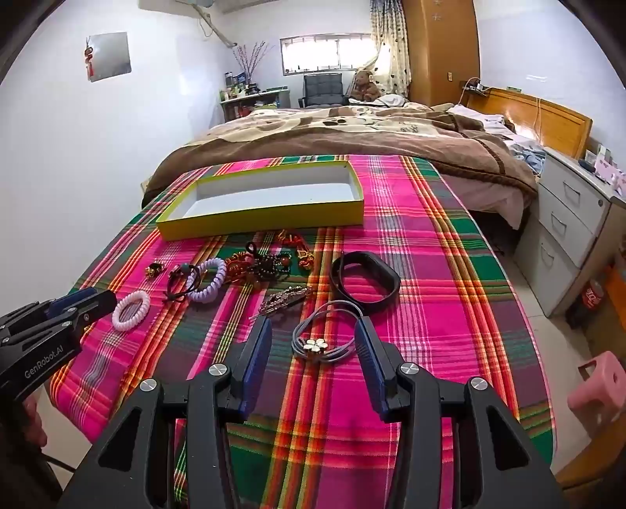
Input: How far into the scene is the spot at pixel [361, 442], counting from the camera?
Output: The range from the camera to the spot at pixel [361, 442] is 0.114 m.
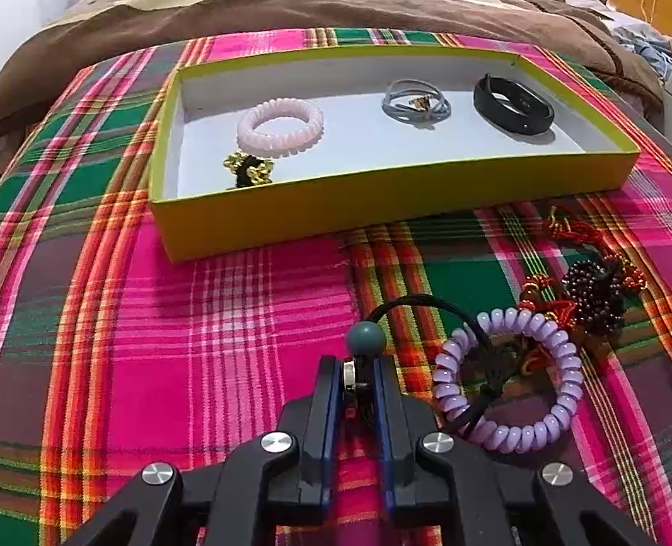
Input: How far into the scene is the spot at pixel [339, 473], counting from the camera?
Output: The range from the camera to the spot at pixel [339, 473] is 0.109 m.
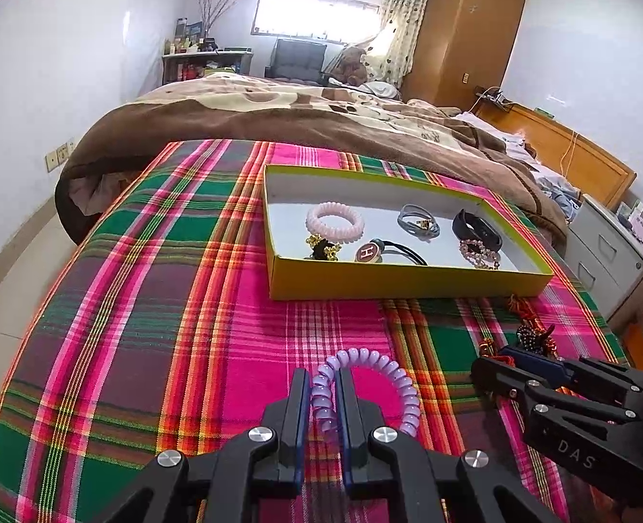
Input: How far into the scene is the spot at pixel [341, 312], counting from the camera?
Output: The range from the camera to the spot at pixel [341, 312] is 0.188 m.
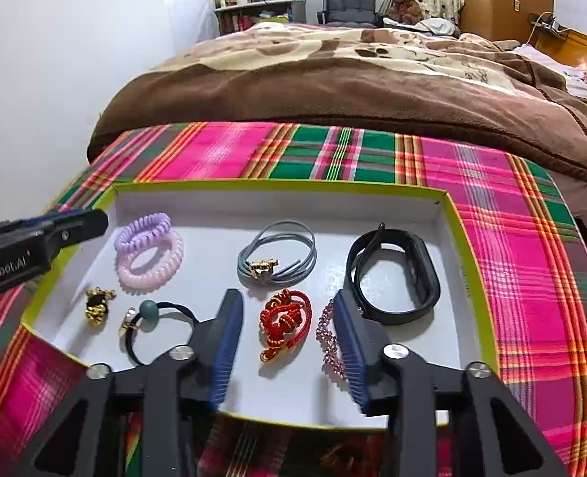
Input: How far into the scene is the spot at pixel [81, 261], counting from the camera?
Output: The range from the camera to the spot at pixel [81, 261] is 0.188 m.
